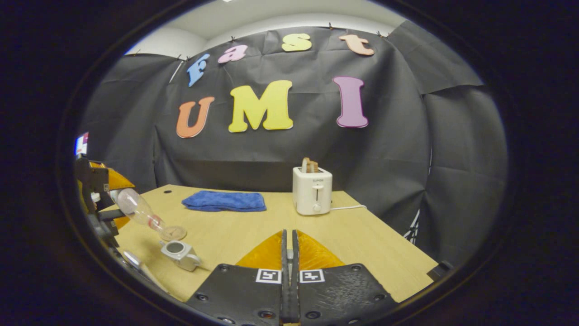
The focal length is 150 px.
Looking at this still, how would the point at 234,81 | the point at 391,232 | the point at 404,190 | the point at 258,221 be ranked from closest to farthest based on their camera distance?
1. the point at 391,232
2. the point at 258,221
3. the point at 404,190
4. the point at 234,81

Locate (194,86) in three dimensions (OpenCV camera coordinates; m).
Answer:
(-0.634, -0.707, 0.699)

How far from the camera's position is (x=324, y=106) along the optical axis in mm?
592

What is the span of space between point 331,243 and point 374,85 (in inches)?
30.29

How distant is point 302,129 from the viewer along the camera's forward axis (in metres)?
0.646

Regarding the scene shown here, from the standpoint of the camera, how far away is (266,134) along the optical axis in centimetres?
69.1

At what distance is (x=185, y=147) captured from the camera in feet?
2.490

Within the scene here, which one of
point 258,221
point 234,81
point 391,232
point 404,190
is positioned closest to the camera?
point 391,232

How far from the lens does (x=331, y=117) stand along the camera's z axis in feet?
1.961

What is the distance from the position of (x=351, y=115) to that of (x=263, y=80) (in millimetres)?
490

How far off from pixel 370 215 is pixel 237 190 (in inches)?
26.28

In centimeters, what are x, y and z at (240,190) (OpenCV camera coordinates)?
(-25.4, 8.8, 79.5)

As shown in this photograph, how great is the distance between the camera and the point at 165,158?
0.805m

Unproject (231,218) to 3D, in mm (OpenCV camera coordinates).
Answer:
(-185, 162, 464)

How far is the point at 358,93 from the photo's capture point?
52.4cm

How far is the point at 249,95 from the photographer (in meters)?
0.658

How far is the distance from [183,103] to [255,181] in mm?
808

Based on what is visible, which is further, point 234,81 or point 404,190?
point 234,81

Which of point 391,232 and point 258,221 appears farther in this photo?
point 258,221

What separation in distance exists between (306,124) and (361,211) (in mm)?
476

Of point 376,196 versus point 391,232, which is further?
point 376,196

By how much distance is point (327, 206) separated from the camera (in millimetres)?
496

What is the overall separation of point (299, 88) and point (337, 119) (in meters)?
0.253
